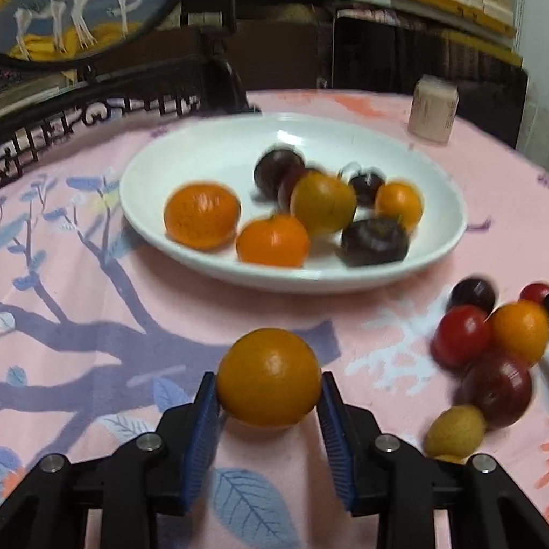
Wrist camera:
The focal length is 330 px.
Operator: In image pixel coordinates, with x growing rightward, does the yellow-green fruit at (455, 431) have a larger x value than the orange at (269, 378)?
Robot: yes
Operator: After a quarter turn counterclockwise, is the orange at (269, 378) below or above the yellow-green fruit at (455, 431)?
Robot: below
